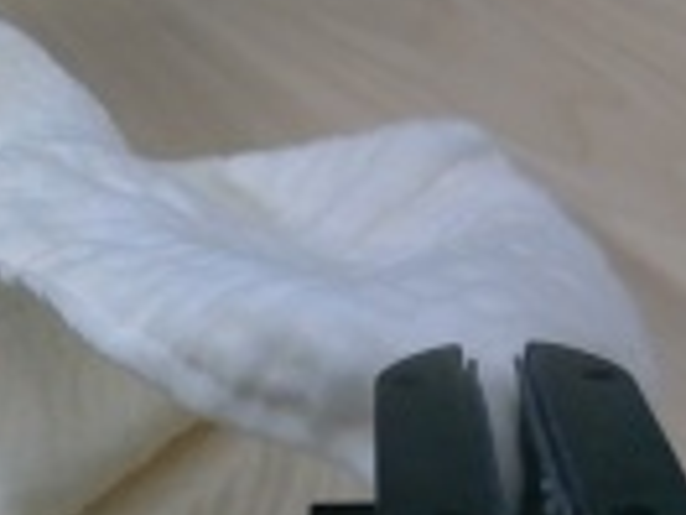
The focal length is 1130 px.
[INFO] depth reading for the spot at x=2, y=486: 23.8cm
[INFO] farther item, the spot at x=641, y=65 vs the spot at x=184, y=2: The spot at x=184, y=2
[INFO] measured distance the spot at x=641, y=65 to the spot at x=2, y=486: 19.3cm
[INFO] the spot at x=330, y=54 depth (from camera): 35.3cm
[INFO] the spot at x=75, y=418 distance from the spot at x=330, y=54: 15.6cm
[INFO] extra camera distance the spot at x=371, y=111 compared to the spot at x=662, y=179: 5.5cm
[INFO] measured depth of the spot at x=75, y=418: 24.2cm
